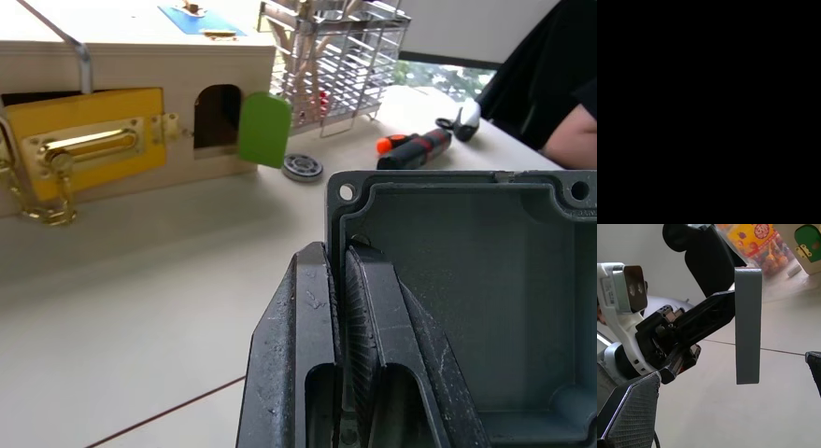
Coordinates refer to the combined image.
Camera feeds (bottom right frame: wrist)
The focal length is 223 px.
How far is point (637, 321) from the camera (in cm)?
20.6
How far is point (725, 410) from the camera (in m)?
0.35
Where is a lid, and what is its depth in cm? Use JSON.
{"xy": [748, 325], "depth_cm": 12.3}
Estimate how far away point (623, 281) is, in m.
0.18
